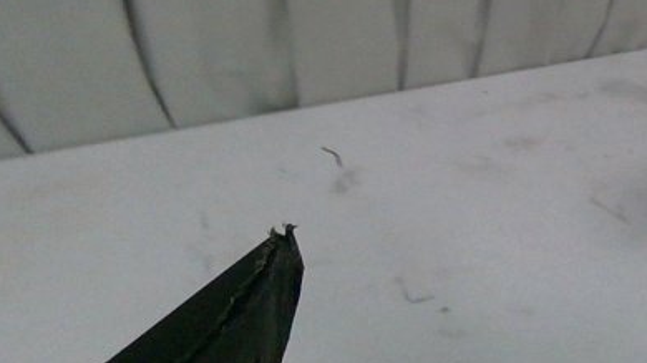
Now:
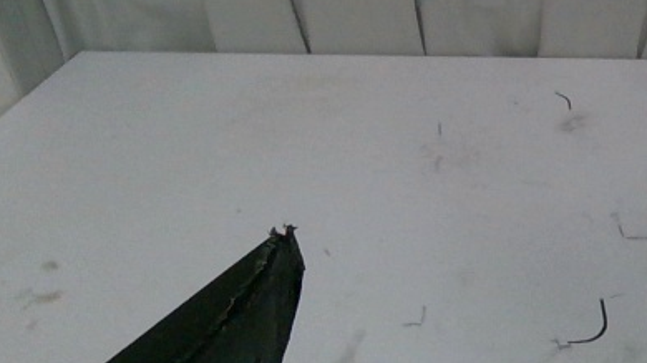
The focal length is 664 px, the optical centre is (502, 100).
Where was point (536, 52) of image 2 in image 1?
[296, 102]
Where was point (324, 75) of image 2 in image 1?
[54, 177]
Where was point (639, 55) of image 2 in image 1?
[401, 87]
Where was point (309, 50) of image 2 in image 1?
[28, 150]
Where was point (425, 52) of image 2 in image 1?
[172, 125]
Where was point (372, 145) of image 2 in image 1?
[129, 257]
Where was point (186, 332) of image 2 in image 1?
on the gripper
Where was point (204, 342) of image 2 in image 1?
on the gripper
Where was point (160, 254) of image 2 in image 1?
out of view
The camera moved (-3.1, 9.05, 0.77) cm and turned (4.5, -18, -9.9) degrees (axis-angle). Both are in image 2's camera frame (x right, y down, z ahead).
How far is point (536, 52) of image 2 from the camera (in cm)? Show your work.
In image 1: (296, 102)
Lens distortion: small
Without the rotation = (296, 102) rotated by (-4.5, 18, 9.9) degrees = (508, 137)
Parallax in y = 137 - 52 = 85 px
Pixels from centre = 137 - 100 = 37 px
Depth = (focal length × move down - pixels from centre × move ahead) / parallax = (664 × 9.05 - 37 × 0.77) / 85 = (6009.2 - 28.49) / 85 = 5980.71 / 85 = 70.4 cm
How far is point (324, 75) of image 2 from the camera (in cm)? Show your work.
In image 1: (54, 177)
Lens distortion: small
Without the rotation = (54, 177) rotated by (-4.5, 18, 9.9) degrees = (299, 164)
Parallax in y = 164 - 75 = 89 px
Pixels from centre = 164 - 100 = 64 px
Depth = (focal length × move down - pixels from centre × move ahead) / parallax = (664 × 9.05 - 64 × 0.77) / 89 = (6009.2 - 49.28) / 89 = 5959.92 / 89 = 67.0 cm
